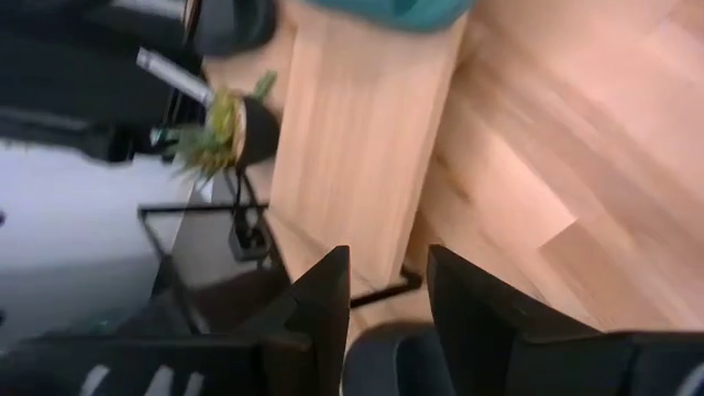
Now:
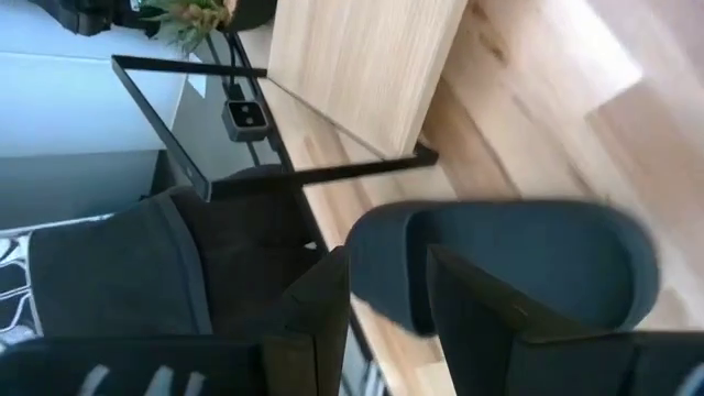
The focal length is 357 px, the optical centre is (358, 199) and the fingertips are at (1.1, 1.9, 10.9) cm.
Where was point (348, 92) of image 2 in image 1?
[339, 227]
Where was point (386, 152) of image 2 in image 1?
[375, 283]
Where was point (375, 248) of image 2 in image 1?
[370, 362]
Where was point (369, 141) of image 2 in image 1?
[360, 272]
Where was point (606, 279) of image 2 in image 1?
out of view
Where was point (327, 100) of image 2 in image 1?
[321, 229]
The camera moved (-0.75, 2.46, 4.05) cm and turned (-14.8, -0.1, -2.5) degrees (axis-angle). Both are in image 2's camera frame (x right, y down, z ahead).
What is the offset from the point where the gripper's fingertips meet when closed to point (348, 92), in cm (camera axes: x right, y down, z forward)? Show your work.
Same point in image 1: (339, 227)
Lens distortion: small
Without the rotation = (339, 227) rotated by (14.8, 0.1, 2.5) degrees = (340, 133)
Disparity in y = 133 - 92 = 41 px
Pixels from centre = 133 - 199 = -66 px
Depth = (focal length × move down - pixels from centre × move ahead) / disparity = (357 × 2.46 - (-66) × 4.05) / 41 = (878.22 - (-267.3)) / 41 = 1145.52 / 41 = 27.9 cm
Right of the camera = (x - centre x) × depth / focal length = (348 - 358) × 27.9 / 357 = -0.8 cm
Down from the camera = (y - centre y) × depth / focal length = (92 - 199) × 27.9 / 357 = -8.4 cm
From the fingertips = (right, down, depth) - fingertips = (-0.8, -8.4, 27.9) - (1.1, 1.9, 10.9) = (-1.9, -10.3, 17.0) cm
Between the fingers? no
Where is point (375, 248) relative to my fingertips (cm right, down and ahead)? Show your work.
Same point in image 1: (370, 362)
Lens distortion: small, but the point shifts too little to triangulate reliably
Depth ≈ 28.6 cm
Right of the camera = (x - centre x) × depth / focal length = (375 - 358) × 28.6 / 357 = 1.4 cm
Down from the camera = (y - centre y) × depth / focal length = (248 - 199) × 28.6 / 357 = 3.9 cm
From the fingertips = (right, down, depth) - fingertips = (1.4, 3.9, 28.6) - (1.1, 1.9, 10.9) = (0.3, 2.0, 17.7) cm
Between the fingers? no
